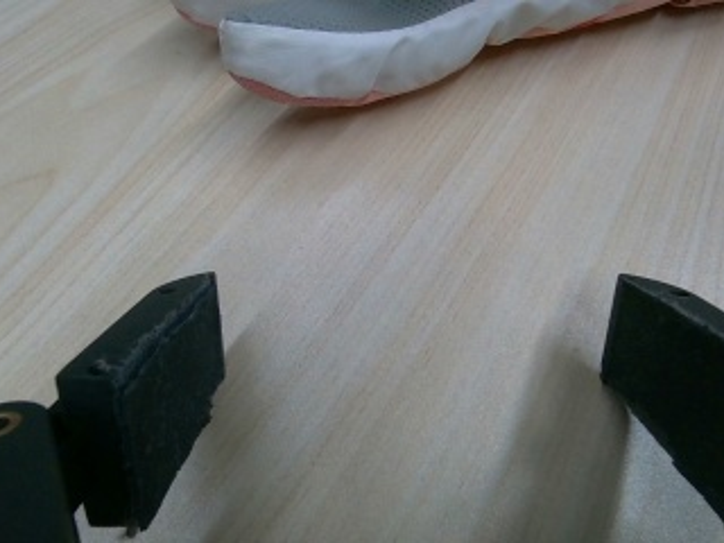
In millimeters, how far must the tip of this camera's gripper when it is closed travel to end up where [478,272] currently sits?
17

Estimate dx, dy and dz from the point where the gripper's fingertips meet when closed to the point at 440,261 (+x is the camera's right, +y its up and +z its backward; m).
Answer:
(0.007, 0.010, -0.003)

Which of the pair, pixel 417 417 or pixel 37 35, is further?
pixel 37 35

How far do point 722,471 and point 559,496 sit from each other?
0.116ft

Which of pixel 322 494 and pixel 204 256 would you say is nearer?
pixel 322 494

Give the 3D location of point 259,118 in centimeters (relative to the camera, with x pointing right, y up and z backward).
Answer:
(-2.9, 4.3, -13.9)

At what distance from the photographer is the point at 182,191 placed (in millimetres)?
127

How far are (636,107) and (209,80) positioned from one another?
125 millimetres

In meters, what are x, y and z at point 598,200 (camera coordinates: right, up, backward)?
(0.060, 0.018, -0.124)

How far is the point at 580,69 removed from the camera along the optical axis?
14.7cm

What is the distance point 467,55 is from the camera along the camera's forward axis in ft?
0.434

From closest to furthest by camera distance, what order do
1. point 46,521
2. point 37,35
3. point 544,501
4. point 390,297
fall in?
point 46,521
point 544,501
point 390,297
point 37,35

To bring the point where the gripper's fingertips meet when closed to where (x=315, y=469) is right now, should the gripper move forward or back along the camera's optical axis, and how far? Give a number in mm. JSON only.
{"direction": "back", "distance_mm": 18}

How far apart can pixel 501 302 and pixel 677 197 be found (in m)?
0.057

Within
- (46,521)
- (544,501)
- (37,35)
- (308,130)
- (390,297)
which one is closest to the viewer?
(46,521)

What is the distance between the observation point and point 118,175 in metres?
0.130

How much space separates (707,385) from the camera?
65 millimetres

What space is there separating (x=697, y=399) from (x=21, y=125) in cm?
17.0

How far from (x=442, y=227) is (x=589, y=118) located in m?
0.057

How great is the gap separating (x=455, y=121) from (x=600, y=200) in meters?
0.044

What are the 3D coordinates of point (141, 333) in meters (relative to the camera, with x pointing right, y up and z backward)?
(-0.030, -0.009, -0.068)

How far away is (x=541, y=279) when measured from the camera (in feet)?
0.374

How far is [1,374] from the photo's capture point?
0.105 meters

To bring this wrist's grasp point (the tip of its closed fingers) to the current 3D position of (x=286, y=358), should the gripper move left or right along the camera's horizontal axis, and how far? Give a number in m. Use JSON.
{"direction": "left", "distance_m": 0.028}

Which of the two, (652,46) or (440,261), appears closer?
(440,261)

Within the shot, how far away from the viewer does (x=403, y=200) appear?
0.125m

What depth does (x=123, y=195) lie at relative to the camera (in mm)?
127
